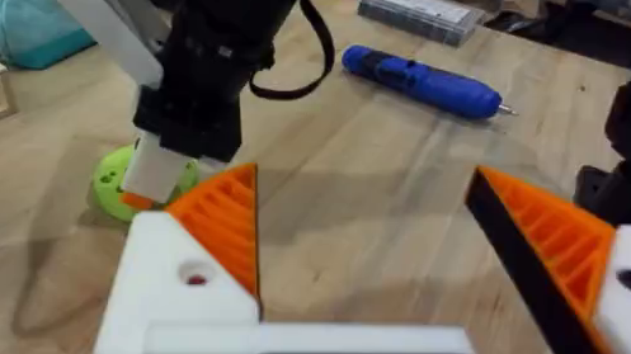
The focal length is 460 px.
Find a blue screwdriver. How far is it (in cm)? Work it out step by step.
Location: (439, 88)
Opposite edges: (343, 56), (516, 114)
Apparent span = sqrt((516 - 343)**2 + (114 - 56)**2) = 182 px
True span ~ 23.3 cm
Distance = focal length * true span / apparent span = 460 * 23.3 / 182 = 58.9 cm
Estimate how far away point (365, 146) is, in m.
0.510
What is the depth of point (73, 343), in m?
0.297
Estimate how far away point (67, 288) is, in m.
0.328
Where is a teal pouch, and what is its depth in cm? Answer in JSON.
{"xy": [29, 31], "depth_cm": 53.8}
